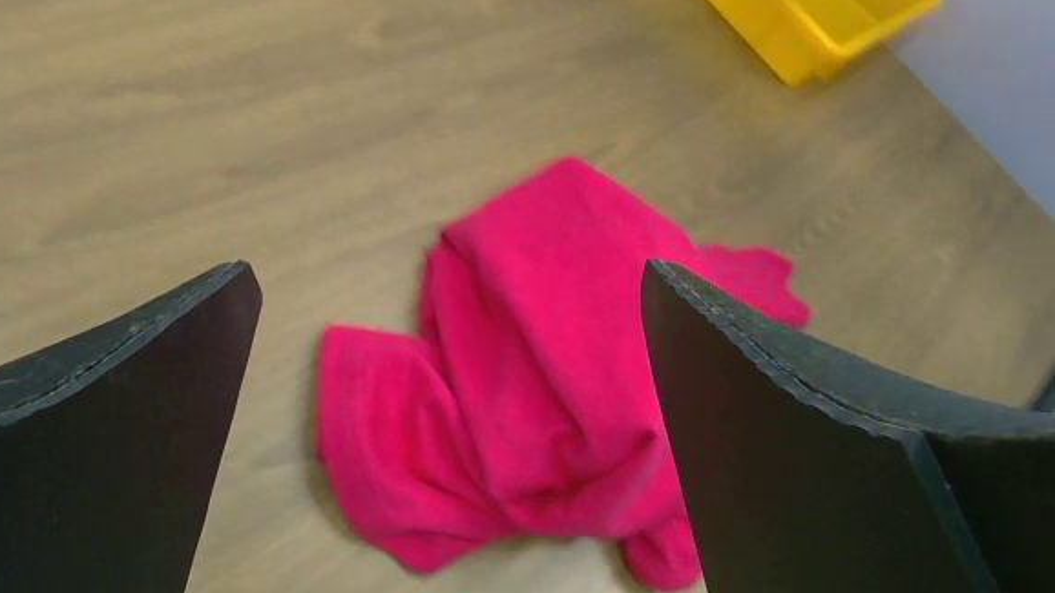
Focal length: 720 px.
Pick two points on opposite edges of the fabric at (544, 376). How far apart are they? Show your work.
Real size ≈ 20.1 cm
Edges: (470, 552), (624, 190)
Apparent size = sqrt((624 - 470)^2 + (552 - 190)^2) = 393 px
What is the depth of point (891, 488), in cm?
6.2
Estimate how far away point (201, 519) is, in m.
0.122
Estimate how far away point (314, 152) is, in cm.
42.2
